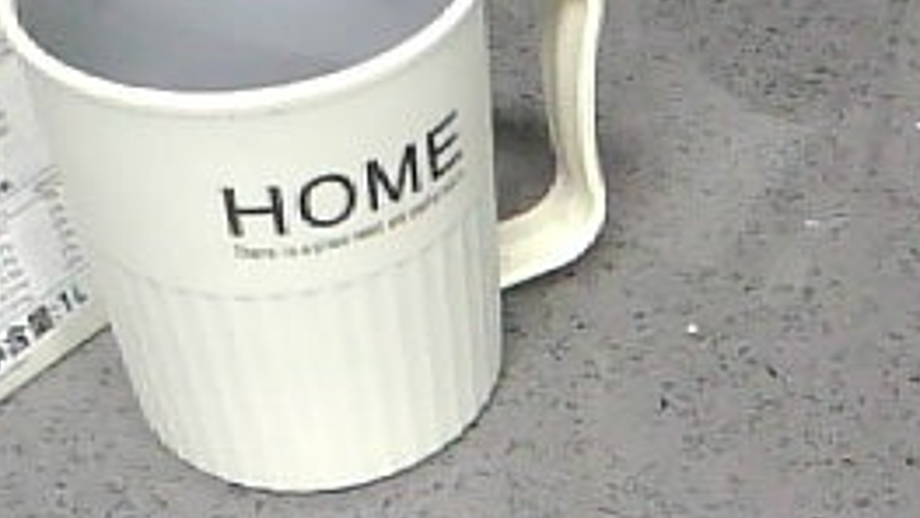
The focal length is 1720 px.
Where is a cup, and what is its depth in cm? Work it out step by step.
Position in the image: (250, 29)
Endpoints: (82, 240), (592, 56)
Size in pixels = √((592 − 82)² + (240 − 56)²) = 542 px
Actual size ≈ 11.0 cm
Distance = focal length × actual size ÷ size in pixels = 1720 × 11.0 ÷ 542 = 34.9 cm
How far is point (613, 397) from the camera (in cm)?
36.5
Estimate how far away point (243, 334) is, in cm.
31.2
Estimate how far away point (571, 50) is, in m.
0.355
